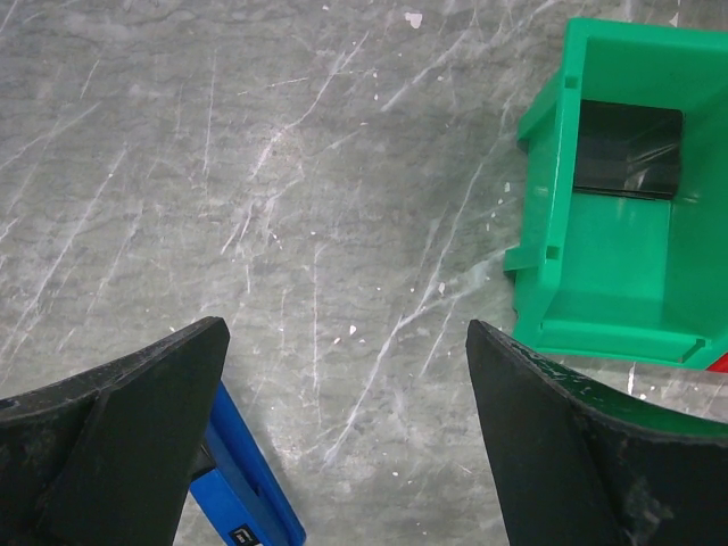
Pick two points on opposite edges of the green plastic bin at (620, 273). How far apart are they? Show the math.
Physical size ≈ 18.6 cm
Opposite edges: (615, 22), (615, 357)
Apparent size = 357 - 22 = 335 px
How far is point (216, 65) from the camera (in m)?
0.316
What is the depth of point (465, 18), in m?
0.312
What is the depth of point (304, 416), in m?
0.306
